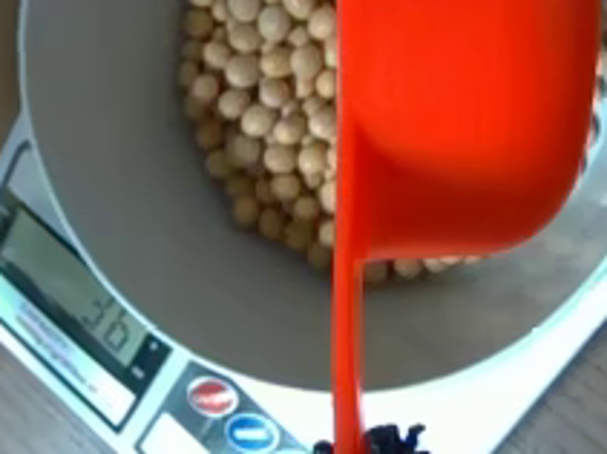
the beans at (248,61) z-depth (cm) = 20.0
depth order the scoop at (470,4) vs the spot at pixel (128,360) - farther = spot at pixel (128,360)
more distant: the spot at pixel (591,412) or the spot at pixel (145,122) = spot at pixel (591,412)
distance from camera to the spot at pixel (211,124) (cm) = 20.7
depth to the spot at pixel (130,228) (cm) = 18.7
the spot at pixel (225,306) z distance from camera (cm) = 18.6
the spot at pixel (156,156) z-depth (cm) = 19.9
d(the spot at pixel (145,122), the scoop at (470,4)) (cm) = 11.5
